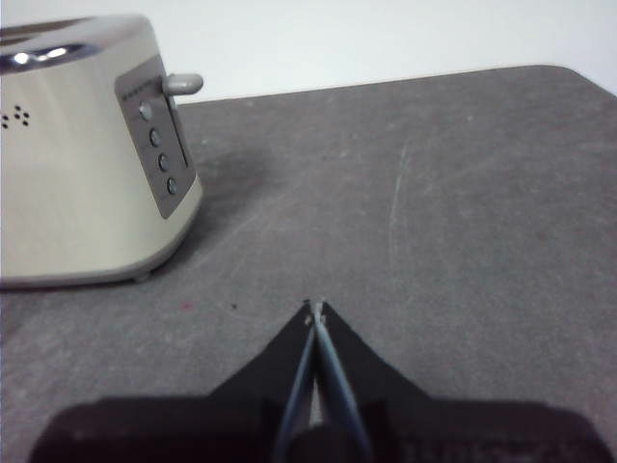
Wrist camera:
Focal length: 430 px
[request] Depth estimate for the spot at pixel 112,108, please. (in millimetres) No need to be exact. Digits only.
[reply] 291
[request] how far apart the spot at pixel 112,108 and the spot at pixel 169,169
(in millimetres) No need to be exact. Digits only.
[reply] 72
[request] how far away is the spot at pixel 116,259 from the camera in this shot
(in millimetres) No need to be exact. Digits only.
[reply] 333
